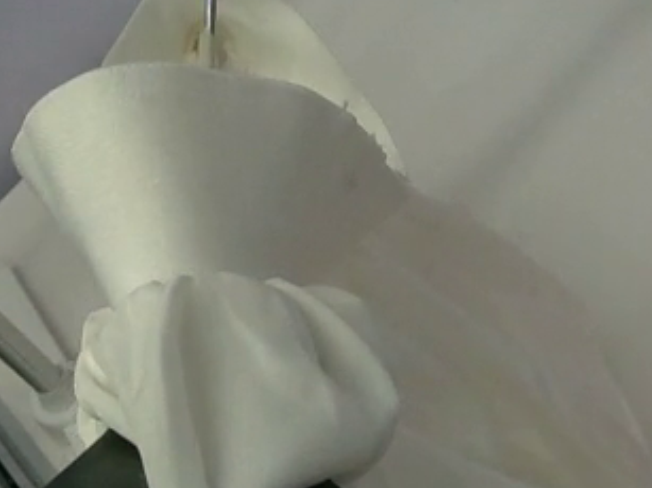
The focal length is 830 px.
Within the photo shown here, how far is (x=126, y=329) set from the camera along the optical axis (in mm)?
100

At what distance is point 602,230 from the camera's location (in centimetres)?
58.0

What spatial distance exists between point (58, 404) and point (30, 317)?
4.58 inches

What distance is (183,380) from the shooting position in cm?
9.4

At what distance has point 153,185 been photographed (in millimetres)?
117

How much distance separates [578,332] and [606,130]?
0.166 metres

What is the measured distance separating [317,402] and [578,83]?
1.997 feet

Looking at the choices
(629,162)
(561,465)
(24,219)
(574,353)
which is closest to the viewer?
(561,465)

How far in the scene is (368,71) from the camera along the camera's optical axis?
0.741m

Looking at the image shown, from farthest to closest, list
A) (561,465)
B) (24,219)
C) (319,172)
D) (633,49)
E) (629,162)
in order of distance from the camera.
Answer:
(24,219) > (633,49) > (629,162) > (561,465) > (319,172)

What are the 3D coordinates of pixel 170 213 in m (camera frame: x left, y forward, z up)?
(0.022, 0.116, 0.004)

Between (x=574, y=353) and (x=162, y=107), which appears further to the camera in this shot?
(x=574, y=353)

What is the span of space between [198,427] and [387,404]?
2.5 cm

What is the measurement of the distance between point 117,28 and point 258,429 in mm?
839

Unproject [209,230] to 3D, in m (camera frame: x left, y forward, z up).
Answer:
(0.017, 0.117, 0.002)

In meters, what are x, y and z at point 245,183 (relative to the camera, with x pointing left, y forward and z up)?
(0.012, 0.126, 0.009)

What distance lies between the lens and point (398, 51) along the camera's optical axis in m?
0.743

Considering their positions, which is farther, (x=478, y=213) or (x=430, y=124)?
(x=430, y=124)

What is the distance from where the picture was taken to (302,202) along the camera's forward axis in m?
0.137

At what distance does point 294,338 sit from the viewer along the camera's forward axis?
101 mm

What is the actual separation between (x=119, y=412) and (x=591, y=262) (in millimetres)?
511

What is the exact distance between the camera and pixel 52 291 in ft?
2.347
